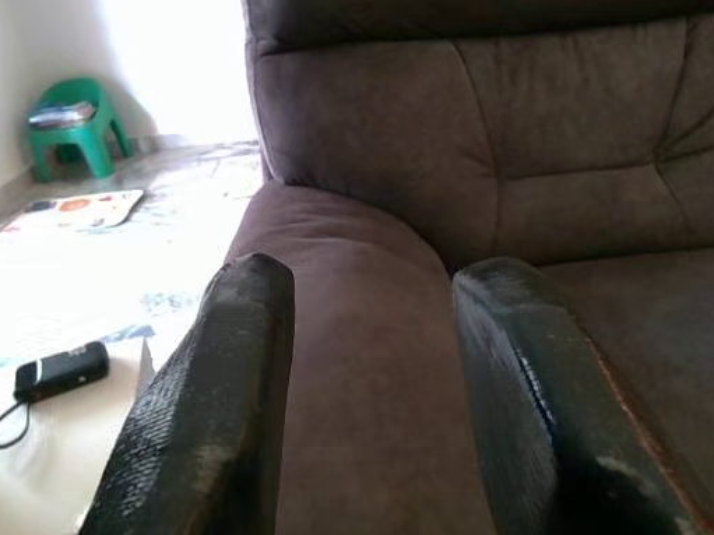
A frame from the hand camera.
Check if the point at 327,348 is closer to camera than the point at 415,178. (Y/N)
Y

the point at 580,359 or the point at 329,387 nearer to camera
Going with the point at 580,359.

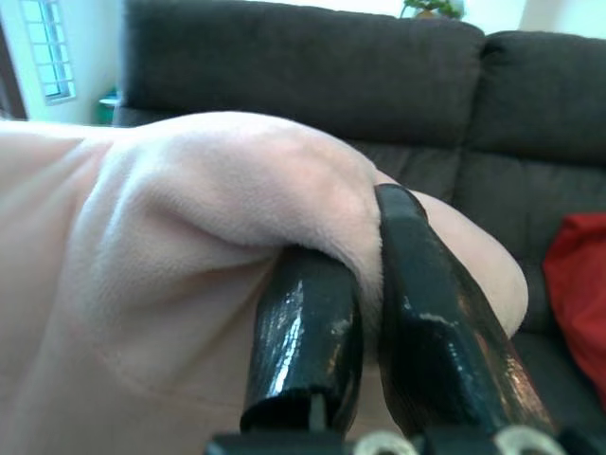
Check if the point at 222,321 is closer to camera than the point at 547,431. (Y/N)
N

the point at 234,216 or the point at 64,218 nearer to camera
Going with the point at 234,216.

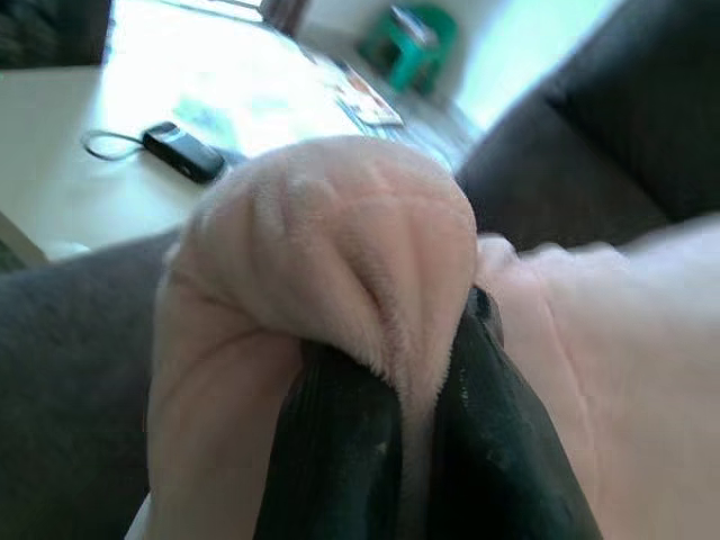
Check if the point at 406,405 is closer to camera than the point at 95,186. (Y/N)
Y

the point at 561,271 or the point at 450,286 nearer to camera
Going with the point at 450,286.

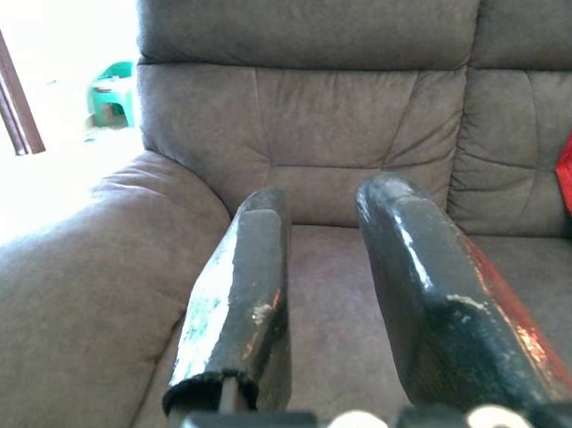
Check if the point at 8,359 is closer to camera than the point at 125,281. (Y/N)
Y

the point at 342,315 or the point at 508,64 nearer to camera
Going with the point at 342,315.

